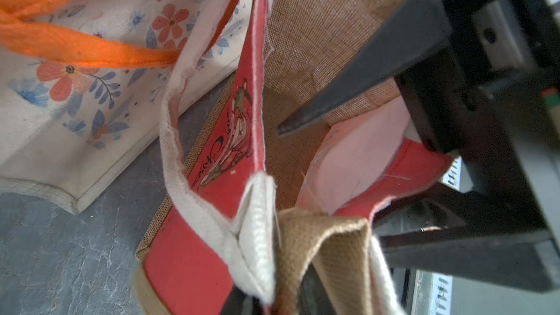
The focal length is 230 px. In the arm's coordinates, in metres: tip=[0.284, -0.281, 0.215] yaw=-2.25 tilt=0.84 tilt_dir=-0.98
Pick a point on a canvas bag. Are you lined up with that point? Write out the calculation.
Canvas bag: pixel (58, 116)
Going straight down, the gripper lands at: (227, 230)
Gap right in the picture ~ -0.140 m
Gap up in the picture ~ 0.083 m
Picture right, in the arm's axes = (cos(yaw), sin(yaw)) = (cos(-2.25), sin(-2.25)) = (-0.628, -0.778)
Picture up, in the arm's axes = (-sin(yaw), cos(yaw)) = (0.778, -0.628)
Move = gap right * picture right + gap up * picture up = -0.140 * (-0.628, -0.778) + 0.083 * (0.778, -0.628) = (0.152, 0.057) m
New position = tip + move = (0.284, -0.281) + (0.152, 0.057) = (0.436, -0.224) m
Distance to move = sqrt(0.152**2 + 0.057**2) = 0.162 m
Lined up (within 0.02 m)? 0.162 >= 0.02, so no
